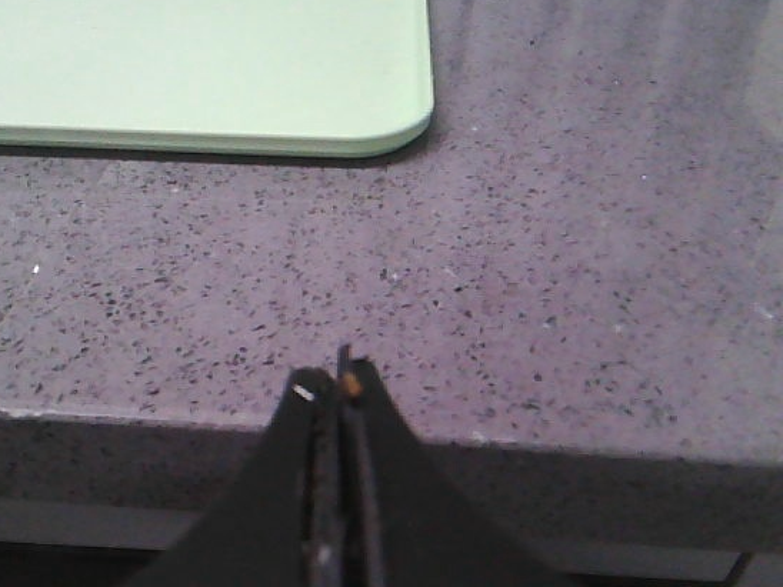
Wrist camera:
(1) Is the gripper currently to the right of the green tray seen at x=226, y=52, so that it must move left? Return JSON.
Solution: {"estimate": true}
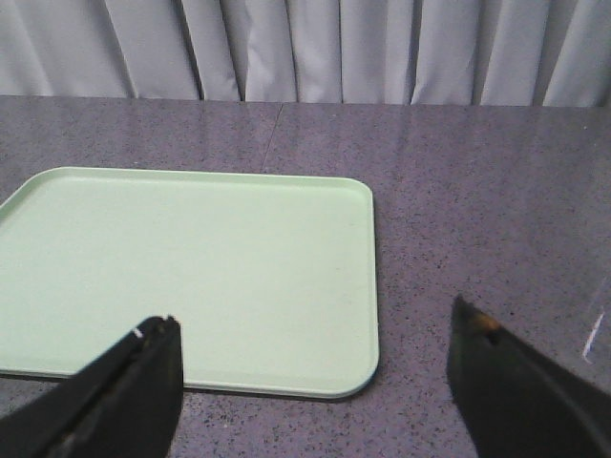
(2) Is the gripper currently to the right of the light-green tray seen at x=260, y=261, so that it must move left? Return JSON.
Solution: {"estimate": true}
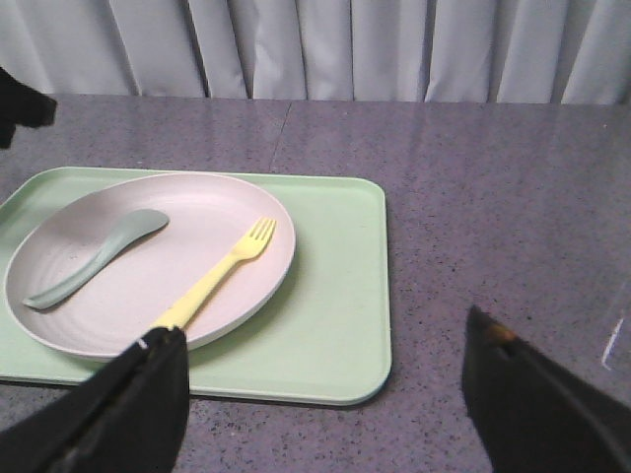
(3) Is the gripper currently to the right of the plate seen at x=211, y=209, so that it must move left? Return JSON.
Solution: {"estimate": true}
